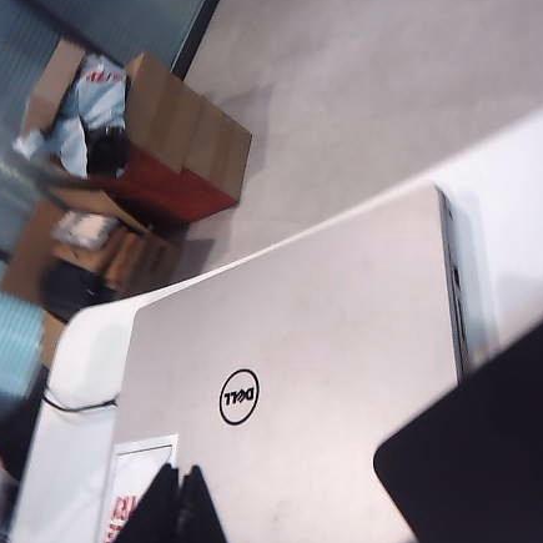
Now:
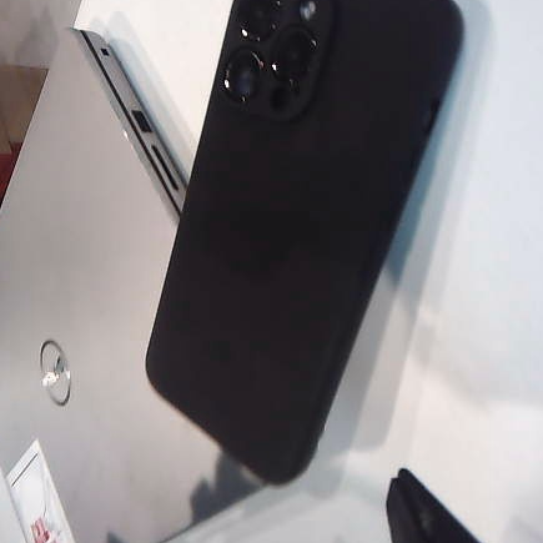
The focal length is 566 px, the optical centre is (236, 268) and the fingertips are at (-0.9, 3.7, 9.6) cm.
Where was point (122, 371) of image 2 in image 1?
[325, 436]
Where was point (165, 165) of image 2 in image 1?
[461, 317]
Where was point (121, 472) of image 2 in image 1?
[268, 507]
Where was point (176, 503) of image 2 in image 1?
out of view
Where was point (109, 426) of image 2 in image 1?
[277, 467]
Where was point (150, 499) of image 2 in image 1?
out of view
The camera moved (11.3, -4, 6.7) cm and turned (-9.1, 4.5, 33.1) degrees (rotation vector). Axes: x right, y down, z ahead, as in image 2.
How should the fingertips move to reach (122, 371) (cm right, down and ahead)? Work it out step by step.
Same point in image 1: (325, 436)
Lens distortion: small
Corrected for the turn = (325, 436) rotated by (9.1, -4.5, -33.1) degrees = (330, 285)
Parallax in x = 330 - 122 = 208 px
Pixels from centre = 330 - 236 = 94 px
Depth = (focal length * move right - pixels from centre * move ahead) / parallax = (566 * 11.3 - 94 * 6.7) / 208 = (6395.8 - 629.8) / 208 = 5766 / 208 = 27.7 cm
Right of the camera = (x - centre x) * depth / focal length = (122 - 236) * 27.7 / 566 = -5.6 cm
Down from the camera = (y - centre y) * depth / focal length = (371 - 268) * 27.7 / 566 = 5.0 cm
Offset = (right, down, depth) - fingertips = (-5.6, 5.0, 27.7) - (-0.9, 3.7, 9.6) = (-4.7, 1.3, 18.1) cm
Is that point where the fingertips would close? no
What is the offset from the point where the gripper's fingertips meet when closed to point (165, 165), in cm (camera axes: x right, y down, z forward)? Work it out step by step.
Same point in image 1: (461, 317)
Lens distortion: small
Corrected for the turn = (461, 317) rotated by (9.1, -4.5, -33.1) degrees = (382, 115)
Parallax in x = 382 - 165 = 217 px
Pixels from centre = 382 - 236 = 146 px
Depth = (focal length * move right - pixels from centre * move ahead) / parallax = (566 * 11.3 - 146 * 6.7) / 217 = (6395.8 - 978.2) / 217 = 5417.6 / 217 = 25.0 cm
Right of the camera = (x - centre x) * depth / focal length = (165 - 236) * 25.0 / 566 = -3.1 cm
Down from the camera = (y - centre y) * depth / focal length = (165 - 268) * 25.0 / 566 = -4.5 cm
Offset = (right, down, depth) - fingertips = (-3.1, -4.5, 25.0) - (-0.9, 3.7, 9.6) = (-2.2, -8.2, 15.4) cm
Is that point where the fingertips would close? no
